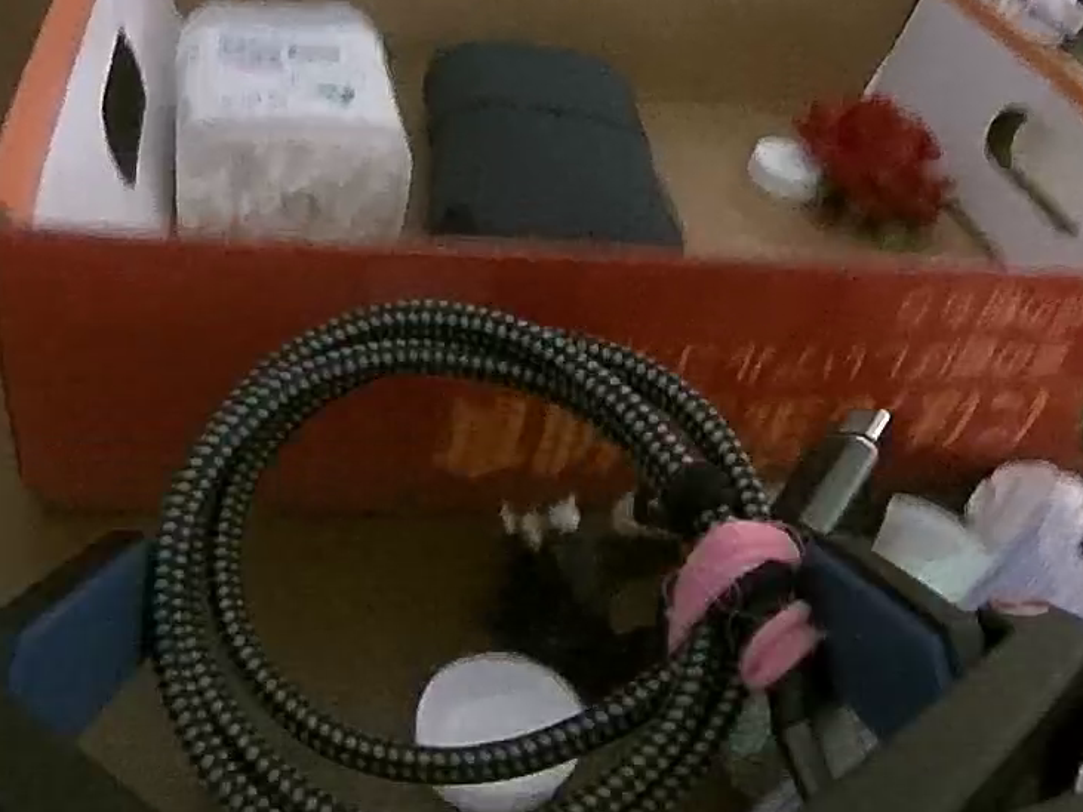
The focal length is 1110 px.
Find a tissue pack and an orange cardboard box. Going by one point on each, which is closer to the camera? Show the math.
Tissue pack: at (283, 135), depth ≈ 28.8 cm
Orange cardboard box: at (196, 316), depth ≈ 19.5 cm
Compare the depths: 19.5 < 28.8
Closer to the camera: orange cardboard box
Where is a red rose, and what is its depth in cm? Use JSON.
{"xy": [868, 159], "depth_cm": 37.1}
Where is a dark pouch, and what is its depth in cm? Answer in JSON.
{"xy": [544, 159], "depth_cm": 31.6}
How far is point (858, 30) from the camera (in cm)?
44.3
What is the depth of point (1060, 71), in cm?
35.8
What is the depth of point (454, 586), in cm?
22.6
